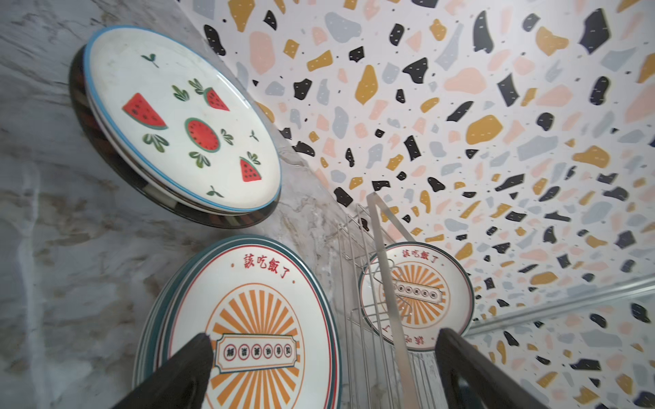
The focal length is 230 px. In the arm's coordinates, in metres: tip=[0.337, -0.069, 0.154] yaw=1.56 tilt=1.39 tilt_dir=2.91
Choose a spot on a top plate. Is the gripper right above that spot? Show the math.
Top plate: pixel (189, 130)
Going straight down, the gripper lands at: (157, 402)
Error right in the picture ≈ -0.086 m (as if seen from straight overhead; perspective puts the point's pixel right of the landing spot)
Error up in the picture ≈ 0.203 m
Picture right, in the arm's axes = (cos(yaw), sin(yaw)) = (cos(1.56), sin(1.56)) = (0.011, 1.000)
Picture up, in the arm's axes = (-sin(yaw), cos(yaw)) = (-1.000, 0.011)
Move = error right × picture right + error up × picture up = -0.086 × (0.011, 1.000) + 0.203 × (-1.000, 0.011) = (-0.204, -0.084) m
Target = tip + move = (0.337, -0.069) + (-0.204, -0.084) = (0.133, -0.153) m
Length of the move = √((-0.204)² + (-0.084)²) = 0.221 m
Lined up (within 0.02 m)? 0.221 ≥ 0.02, so no
